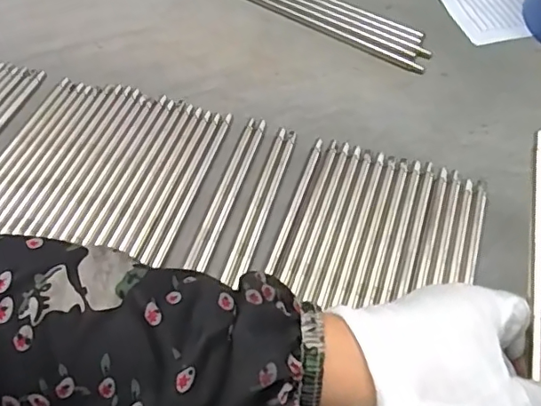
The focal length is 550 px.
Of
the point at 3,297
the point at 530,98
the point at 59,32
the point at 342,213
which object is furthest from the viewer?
the point at 59,32

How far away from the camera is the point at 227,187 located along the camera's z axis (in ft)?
1.206

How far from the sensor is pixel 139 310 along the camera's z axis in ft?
0.695

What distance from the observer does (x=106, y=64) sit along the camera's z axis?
0.445m

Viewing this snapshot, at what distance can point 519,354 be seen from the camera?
0.915ft

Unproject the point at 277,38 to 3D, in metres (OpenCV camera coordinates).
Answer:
(0.006, -0.141, 0.459)

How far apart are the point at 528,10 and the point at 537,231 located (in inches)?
9.98

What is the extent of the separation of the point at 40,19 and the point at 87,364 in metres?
0.394

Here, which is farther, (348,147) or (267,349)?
(348,147)

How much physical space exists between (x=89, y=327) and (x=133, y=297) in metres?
0.019

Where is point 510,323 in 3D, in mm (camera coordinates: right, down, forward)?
(105, 52, 262)

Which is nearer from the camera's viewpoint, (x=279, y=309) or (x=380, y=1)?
(x=279, y=309)

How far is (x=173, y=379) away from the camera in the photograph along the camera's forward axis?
20.8 cm

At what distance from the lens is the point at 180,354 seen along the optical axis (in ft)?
0.689

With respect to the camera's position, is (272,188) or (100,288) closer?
(100,288)

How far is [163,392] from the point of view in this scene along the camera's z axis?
208 millimetres

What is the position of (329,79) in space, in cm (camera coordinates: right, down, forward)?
(4.5, -9.7, 42.6)

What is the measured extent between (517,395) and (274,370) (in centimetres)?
10.7

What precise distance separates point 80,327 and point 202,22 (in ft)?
1.109

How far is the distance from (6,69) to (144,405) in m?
0.348

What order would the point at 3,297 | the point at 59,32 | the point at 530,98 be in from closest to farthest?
the point at 3,297 → the point at 530,98 → the point at 59,32

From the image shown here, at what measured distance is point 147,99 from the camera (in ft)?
1.355

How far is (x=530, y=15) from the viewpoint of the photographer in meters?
0.455
